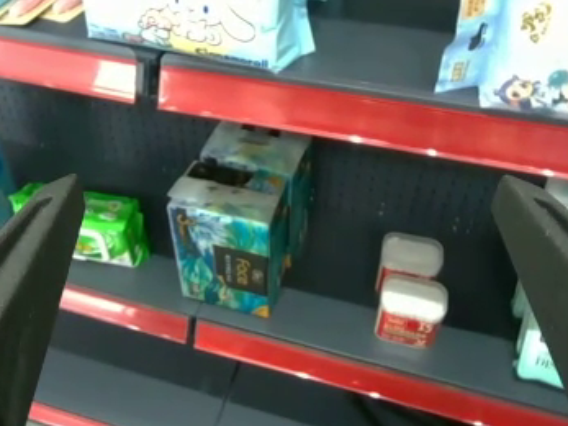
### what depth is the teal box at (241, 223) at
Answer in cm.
It's 64.1 centimetres away.

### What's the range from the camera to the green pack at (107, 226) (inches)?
That's 29.3 inches.

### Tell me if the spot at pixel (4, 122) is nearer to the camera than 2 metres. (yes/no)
Yes

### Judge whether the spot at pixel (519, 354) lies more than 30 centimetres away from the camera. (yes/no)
Yes

